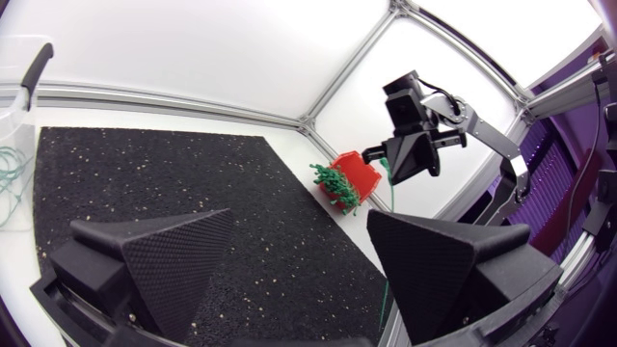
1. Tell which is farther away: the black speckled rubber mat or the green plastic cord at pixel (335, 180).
The green plastic cord
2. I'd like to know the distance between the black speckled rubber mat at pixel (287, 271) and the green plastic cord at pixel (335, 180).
26.8 cm
